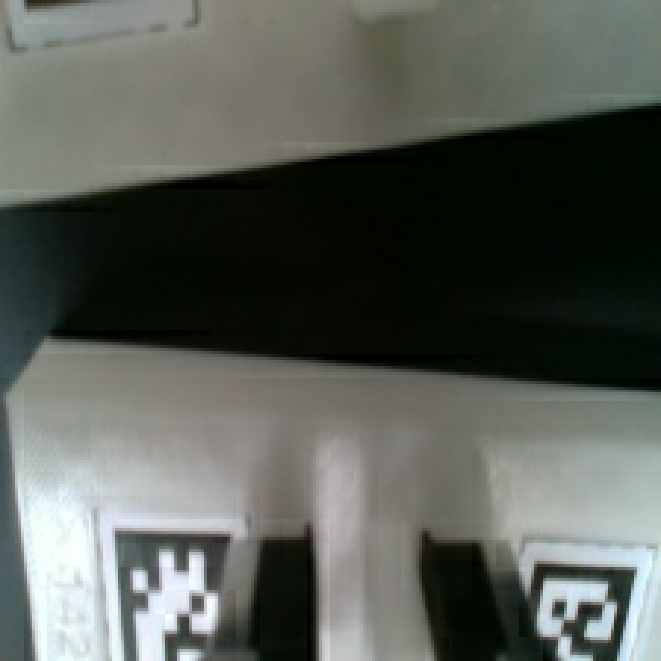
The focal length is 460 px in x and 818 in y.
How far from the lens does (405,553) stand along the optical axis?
0.260 ft

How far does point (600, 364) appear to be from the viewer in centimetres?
8.7

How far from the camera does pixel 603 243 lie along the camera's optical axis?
0.084 m

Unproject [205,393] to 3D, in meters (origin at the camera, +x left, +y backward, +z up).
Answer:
(0.021, -0.074, -0.006)

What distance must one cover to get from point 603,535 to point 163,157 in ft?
0.254

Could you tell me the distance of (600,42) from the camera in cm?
6.4

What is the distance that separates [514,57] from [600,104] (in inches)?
0.54

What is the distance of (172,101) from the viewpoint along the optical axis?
6.3 cm

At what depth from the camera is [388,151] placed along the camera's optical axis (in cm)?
7.9

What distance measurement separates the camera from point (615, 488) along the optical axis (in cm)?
7.8

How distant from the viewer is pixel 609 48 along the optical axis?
0.064 metres

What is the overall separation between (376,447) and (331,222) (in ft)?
0.075

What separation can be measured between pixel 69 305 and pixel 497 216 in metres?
0.076

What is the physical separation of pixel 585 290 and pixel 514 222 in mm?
16

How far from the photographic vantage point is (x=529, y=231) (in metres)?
0.083

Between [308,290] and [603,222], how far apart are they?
2.08 inches

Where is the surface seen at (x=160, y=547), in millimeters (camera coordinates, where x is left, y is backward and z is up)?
(29, -78, -21)

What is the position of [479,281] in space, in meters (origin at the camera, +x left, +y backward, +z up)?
(-0.026, -0.085, 0.004)
